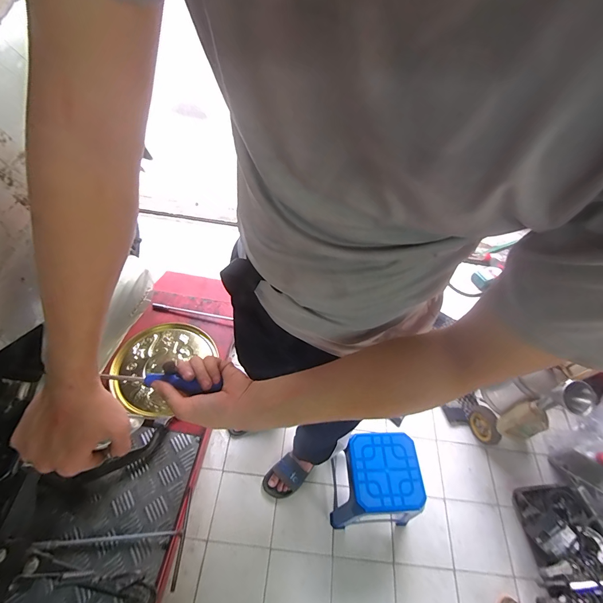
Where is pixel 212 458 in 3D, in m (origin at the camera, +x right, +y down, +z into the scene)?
(-0.306, 0.543, 1.135)

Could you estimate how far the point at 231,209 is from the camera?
196.6cm

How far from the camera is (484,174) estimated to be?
0.582 feet

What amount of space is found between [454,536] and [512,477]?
304 mm

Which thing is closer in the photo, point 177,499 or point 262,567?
point 177,499

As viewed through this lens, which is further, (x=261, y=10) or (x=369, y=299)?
(x=369, y=299)

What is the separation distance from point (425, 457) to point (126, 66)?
4.558 ft

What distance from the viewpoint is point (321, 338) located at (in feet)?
1.458

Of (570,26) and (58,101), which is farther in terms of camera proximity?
(58,101)

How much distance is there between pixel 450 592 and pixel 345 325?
106.2 cm

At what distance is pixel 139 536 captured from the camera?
2.082 feet

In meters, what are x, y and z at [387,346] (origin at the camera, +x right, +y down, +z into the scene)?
(0.093, 0.049, 0.355)

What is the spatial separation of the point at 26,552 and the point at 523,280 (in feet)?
2.070

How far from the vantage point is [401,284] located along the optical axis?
0.347 meters

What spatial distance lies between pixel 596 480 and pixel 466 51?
1518mm

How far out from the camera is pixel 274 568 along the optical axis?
3.160ft

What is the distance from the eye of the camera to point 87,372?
0.334 meters

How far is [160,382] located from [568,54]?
431 mm

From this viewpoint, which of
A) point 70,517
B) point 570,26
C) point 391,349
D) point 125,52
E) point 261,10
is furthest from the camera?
point 70,517

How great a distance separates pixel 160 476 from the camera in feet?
2.297

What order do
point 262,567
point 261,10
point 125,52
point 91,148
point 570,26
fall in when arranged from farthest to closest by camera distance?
point 262,567
point 91,148
point 125,52
point 261,10
point 570,26

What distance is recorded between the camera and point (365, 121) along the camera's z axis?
201 mm

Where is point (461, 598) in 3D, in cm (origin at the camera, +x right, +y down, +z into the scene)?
(46.5, 86.2, 95.4)
